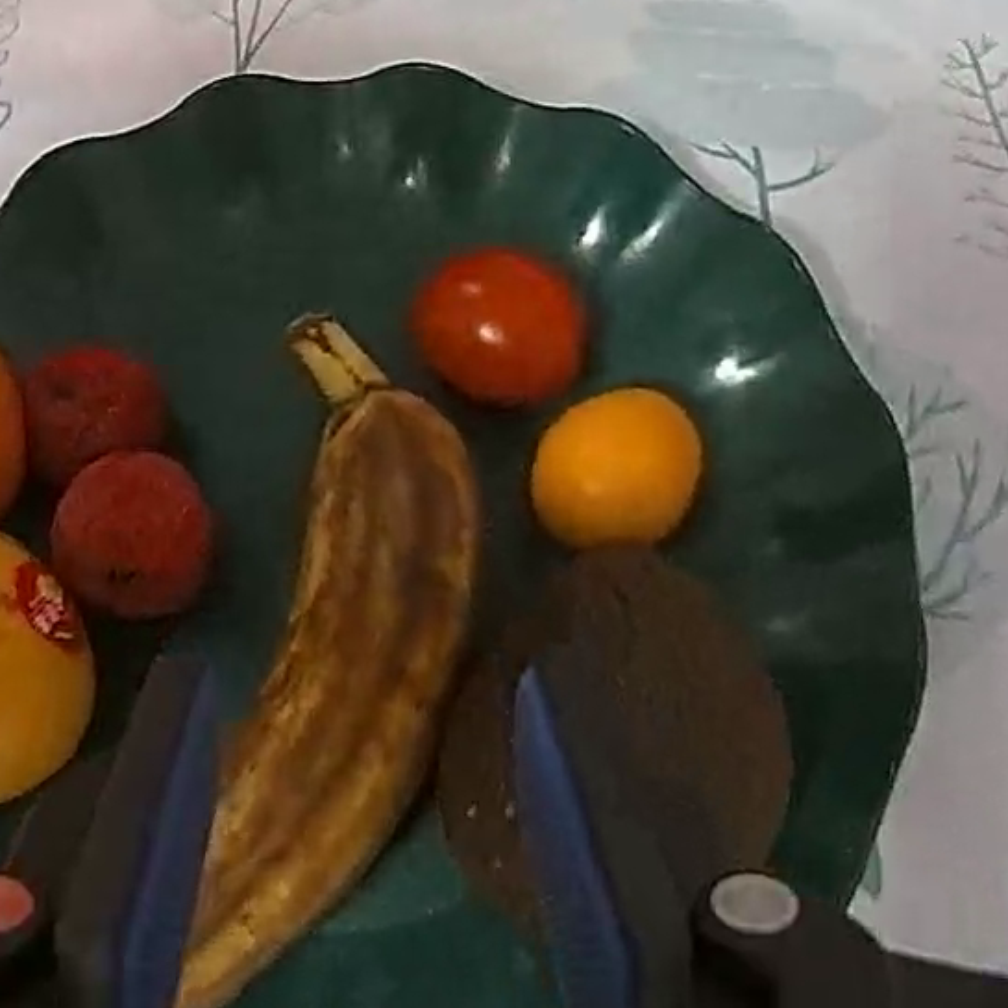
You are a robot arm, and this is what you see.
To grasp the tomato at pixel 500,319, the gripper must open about 0.036 m.
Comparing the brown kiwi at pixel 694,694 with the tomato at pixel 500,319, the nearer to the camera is the brown kiwi.
